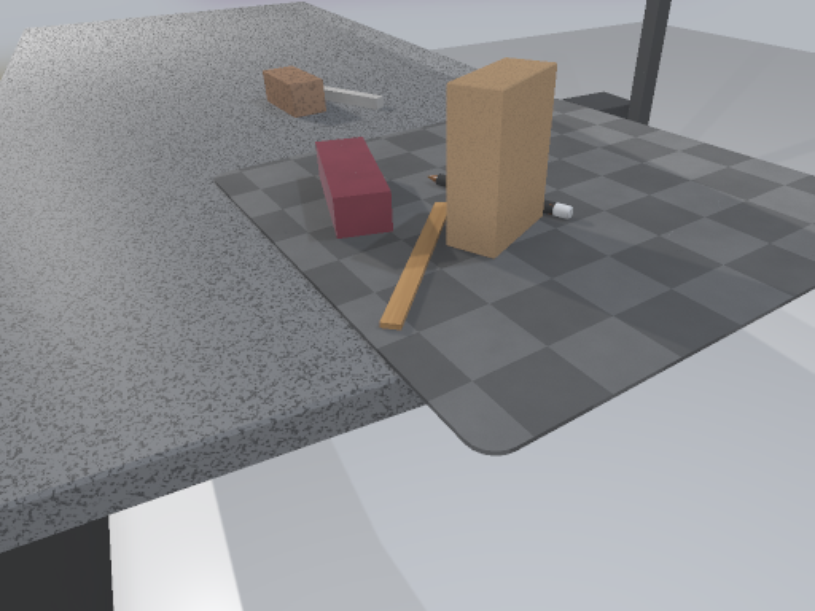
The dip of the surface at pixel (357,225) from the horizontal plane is 90°.
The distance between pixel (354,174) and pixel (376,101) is 11.4 in.
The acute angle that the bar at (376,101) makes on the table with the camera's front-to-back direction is 52°.
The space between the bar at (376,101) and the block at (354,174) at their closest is 8.0 in.
